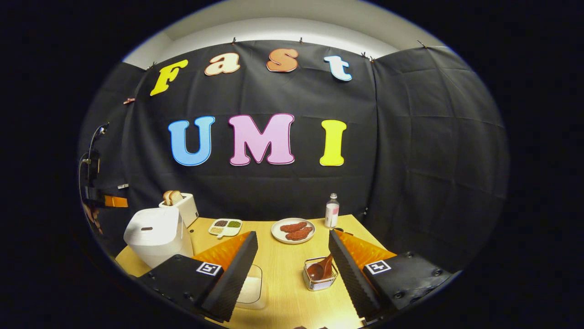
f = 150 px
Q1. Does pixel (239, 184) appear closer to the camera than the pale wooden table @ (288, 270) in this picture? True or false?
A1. False.

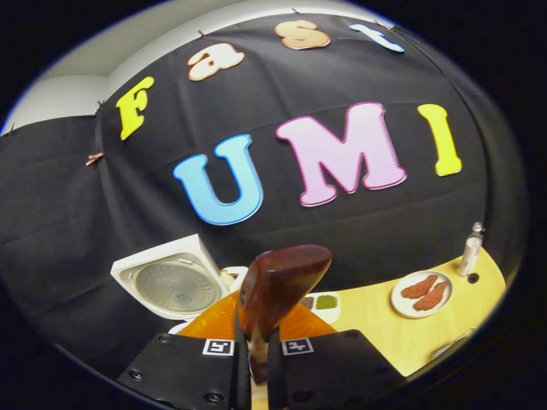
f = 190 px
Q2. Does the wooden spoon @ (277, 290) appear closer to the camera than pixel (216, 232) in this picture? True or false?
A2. True.

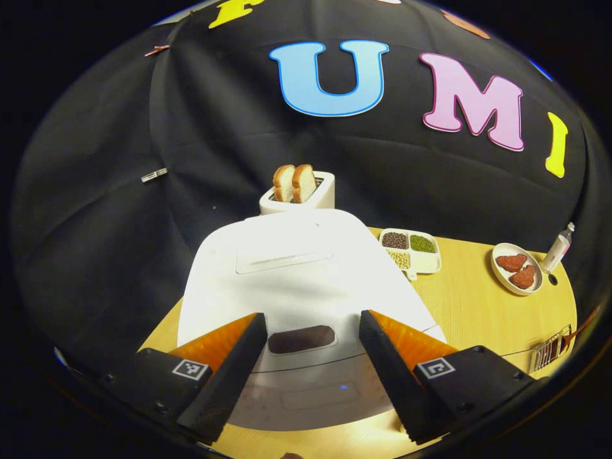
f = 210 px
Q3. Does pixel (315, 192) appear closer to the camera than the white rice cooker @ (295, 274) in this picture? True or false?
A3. False.

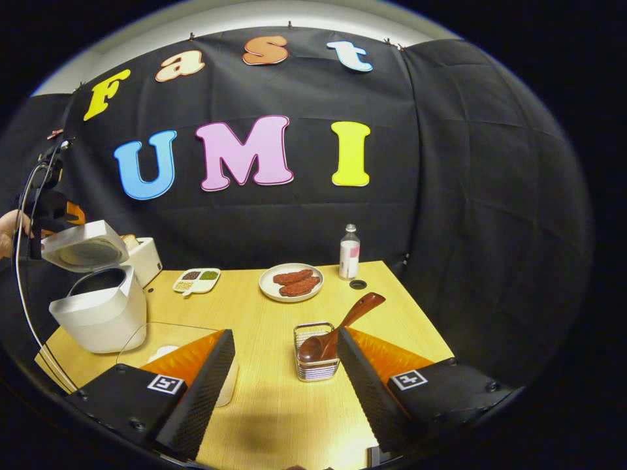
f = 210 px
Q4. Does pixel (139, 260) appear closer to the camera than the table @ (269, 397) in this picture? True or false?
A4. False.

